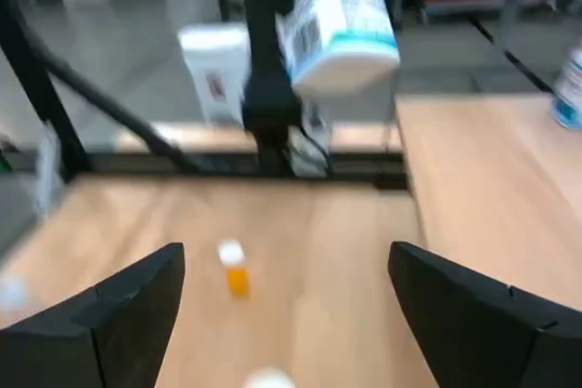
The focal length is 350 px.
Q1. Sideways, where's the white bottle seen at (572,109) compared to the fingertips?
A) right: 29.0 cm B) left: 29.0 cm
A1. A

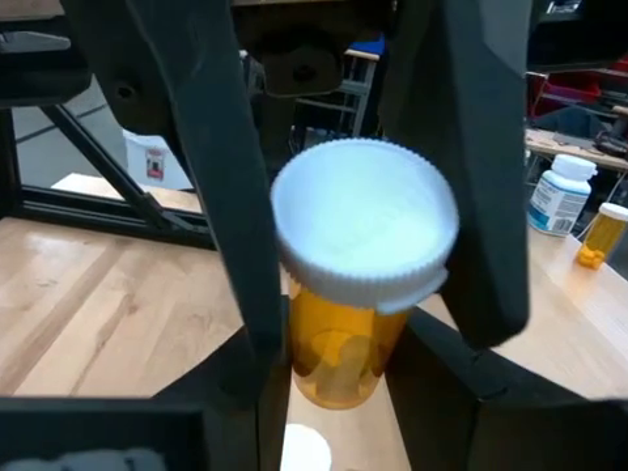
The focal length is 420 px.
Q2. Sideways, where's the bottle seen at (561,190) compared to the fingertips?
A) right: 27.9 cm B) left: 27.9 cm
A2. A

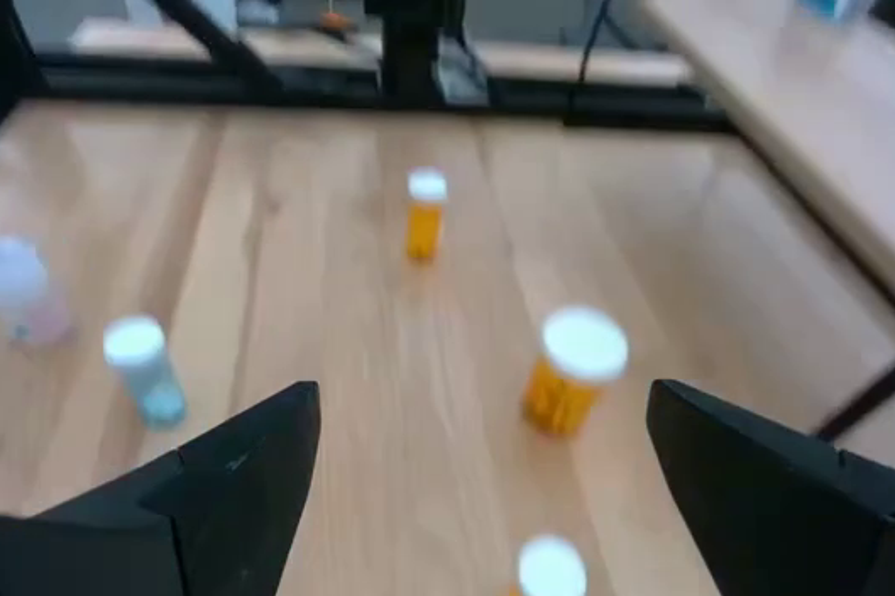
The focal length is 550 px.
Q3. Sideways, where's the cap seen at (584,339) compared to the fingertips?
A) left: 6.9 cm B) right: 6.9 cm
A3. B

